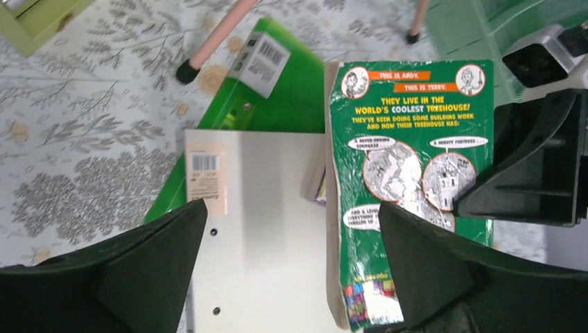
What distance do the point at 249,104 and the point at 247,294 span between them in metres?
0.22

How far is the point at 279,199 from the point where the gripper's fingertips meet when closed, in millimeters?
218

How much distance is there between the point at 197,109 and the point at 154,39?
0.287 feet

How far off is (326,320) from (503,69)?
0.46 meters

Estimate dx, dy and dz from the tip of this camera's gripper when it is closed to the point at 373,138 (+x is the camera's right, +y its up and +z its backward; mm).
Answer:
(58, 41, -64)

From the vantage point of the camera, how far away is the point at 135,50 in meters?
0.32

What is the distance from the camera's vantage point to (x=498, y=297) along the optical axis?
6.2cm

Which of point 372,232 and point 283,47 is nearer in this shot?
point 372,232

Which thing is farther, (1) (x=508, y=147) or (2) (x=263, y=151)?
(2) (x=263, y=151)

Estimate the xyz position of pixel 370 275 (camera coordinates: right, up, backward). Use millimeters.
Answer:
(54, -76, -213)

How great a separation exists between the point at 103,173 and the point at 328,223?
9.22 inches

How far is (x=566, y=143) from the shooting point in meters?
0.21

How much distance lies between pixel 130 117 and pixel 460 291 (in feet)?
1.09

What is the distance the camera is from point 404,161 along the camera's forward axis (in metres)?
0.22

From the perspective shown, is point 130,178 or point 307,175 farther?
point 307,175

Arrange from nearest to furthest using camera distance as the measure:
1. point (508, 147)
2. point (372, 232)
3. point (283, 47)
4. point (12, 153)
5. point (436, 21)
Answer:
point (372, 232), point (508, 147), point (12, 153), point (283, 47), point (436, 21)

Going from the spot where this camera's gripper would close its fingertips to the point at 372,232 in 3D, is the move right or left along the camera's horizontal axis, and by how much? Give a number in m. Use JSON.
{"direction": "right", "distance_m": 0.058}

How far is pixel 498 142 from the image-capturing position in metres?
0.25

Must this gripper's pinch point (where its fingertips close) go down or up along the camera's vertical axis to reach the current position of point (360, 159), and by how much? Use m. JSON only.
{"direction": "up", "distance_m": 0.026}

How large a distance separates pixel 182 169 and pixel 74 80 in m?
0.13

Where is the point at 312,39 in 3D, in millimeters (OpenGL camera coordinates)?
(24, 182, -415)

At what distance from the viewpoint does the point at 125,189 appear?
0.31 m

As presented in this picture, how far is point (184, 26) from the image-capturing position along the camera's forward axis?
340 mm

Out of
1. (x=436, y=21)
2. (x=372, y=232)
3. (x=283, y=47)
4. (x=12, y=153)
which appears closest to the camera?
(x=372, y=232)

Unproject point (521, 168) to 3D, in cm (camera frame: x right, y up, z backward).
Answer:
(17.1, 0.1, -22.3)

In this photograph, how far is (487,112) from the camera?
0.731ft

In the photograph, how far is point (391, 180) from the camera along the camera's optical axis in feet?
0.71
